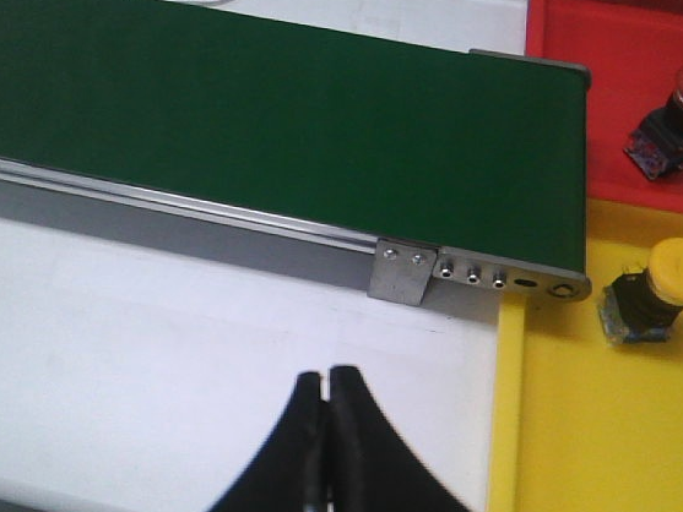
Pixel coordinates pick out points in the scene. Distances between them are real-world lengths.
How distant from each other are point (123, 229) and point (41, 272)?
0.057 m

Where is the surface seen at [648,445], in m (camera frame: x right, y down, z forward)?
(0.170, 0.105, 0.345)

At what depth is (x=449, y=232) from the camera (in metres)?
0.328

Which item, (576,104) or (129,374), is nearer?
(129,374)

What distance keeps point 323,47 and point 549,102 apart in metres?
0.147

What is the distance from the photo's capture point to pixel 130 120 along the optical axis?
355mm

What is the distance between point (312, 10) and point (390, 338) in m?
0.301

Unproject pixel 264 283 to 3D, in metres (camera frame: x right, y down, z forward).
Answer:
(-0.050, 0.018, 0.386)

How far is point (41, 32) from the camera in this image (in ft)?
1.268

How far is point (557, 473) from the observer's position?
0.334m

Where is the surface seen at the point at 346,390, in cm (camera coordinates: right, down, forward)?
(0.1, 2.3, 10.3)

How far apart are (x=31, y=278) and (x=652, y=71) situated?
1.594 ft

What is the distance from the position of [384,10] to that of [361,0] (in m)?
0.023

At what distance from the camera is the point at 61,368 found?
0.351 meters

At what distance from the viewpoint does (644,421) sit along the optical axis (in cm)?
35.1

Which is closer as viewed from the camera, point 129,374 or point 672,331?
point 129,374

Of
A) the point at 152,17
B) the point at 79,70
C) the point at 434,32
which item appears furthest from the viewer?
the point at 434,32

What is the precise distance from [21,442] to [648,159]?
43.5 cm

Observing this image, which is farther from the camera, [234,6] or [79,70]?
[234,6]

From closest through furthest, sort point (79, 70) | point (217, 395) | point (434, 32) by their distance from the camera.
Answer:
point (217, 395)
point (79, 70)
point (434, 32)

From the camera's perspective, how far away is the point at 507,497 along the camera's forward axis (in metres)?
0.304

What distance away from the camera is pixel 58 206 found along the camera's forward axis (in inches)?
16.00

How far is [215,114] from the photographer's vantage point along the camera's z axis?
1.182ft
